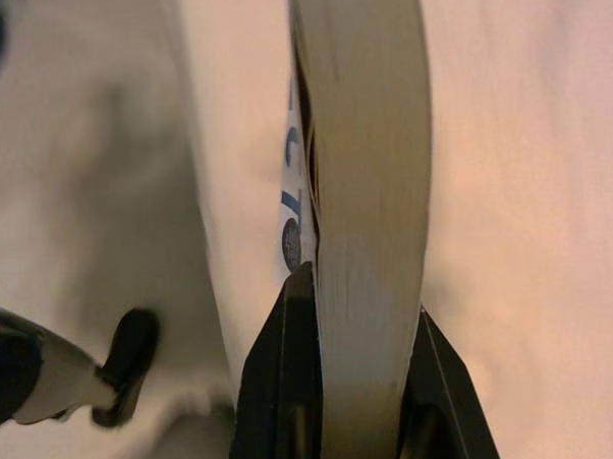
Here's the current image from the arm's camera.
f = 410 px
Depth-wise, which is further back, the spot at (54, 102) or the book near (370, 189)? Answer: Between the spot at (54, 102) and the book near (370, 189), the one lying at greater depth is the spot at (54, 102).
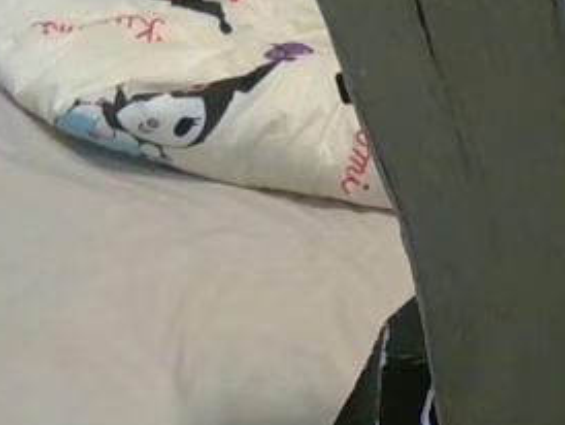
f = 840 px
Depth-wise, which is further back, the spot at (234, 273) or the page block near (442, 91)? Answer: Between the spot at (234, 273) and the page block near (442, 91), the one lying at greater depth is the spot at (234, 273).
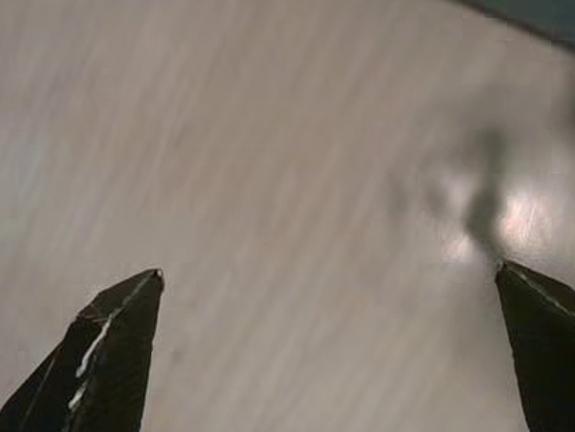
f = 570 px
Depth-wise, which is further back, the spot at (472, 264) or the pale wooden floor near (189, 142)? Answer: Between the spot at (472, 264) and the pale wooden floor near (189, 142), the one lying at greater depth is the pale wooden floor near (189, 142).
